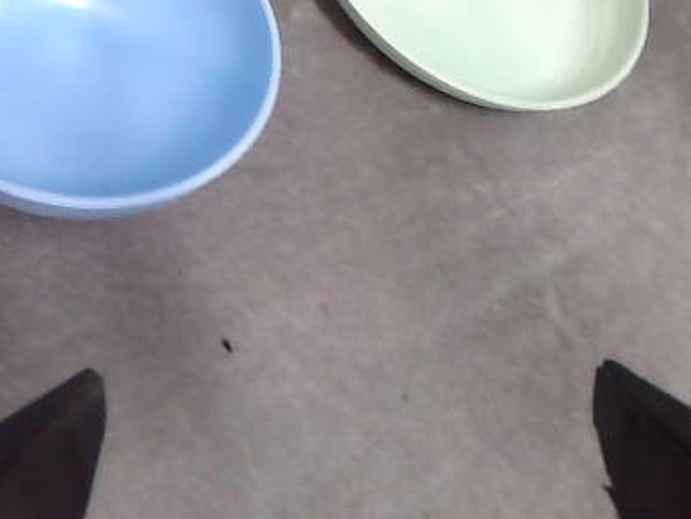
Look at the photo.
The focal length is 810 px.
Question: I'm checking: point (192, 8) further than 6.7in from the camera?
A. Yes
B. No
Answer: A.

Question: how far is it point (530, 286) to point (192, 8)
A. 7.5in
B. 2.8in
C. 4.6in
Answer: A.

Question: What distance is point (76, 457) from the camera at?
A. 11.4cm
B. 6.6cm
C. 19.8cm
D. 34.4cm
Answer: A.

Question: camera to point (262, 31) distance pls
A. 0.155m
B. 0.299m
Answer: B.

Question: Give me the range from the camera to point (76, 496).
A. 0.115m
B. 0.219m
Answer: A.

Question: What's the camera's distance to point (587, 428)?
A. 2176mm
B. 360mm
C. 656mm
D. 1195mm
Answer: B.

